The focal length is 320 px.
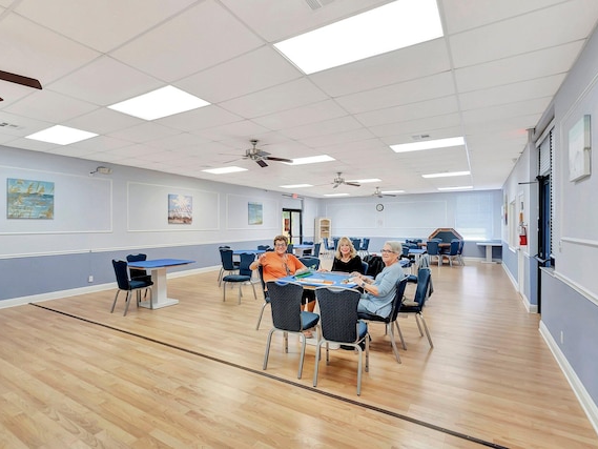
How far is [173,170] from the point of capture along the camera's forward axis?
27.0 feet

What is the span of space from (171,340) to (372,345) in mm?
2533

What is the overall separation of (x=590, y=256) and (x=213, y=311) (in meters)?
4.86

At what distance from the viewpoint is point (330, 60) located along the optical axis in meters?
2.74

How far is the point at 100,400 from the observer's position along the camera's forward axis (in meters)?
2.65

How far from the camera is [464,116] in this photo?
161 inches

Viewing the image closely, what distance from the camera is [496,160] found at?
6.75 metres

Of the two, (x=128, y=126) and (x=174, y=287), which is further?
(x=174, y=287)

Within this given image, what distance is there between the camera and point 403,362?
3.35 meters

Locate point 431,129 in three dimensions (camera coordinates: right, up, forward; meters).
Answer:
(1.94, 1.39, 4.64)

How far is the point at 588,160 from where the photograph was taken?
239 cm

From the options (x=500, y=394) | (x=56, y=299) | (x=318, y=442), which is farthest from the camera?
(x=56, y=299)

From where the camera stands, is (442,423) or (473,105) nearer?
(442,423)

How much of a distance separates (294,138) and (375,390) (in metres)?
3.72

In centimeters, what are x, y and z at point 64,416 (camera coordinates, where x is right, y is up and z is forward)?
(-180, -148, 243)

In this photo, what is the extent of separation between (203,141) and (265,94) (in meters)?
2.30

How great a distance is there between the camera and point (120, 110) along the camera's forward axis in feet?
12.9

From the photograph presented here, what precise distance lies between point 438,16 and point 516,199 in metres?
6.41

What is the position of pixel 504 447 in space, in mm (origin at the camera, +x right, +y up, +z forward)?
(1334, -1443, 2054)

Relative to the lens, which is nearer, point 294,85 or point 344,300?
point 344,300

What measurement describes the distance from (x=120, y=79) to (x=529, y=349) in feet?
17.3

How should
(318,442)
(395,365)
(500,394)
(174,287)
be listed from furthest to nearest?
(174,287) > (395,365) > (500,394) > (318,442)

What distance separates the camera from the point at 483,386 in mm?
2840
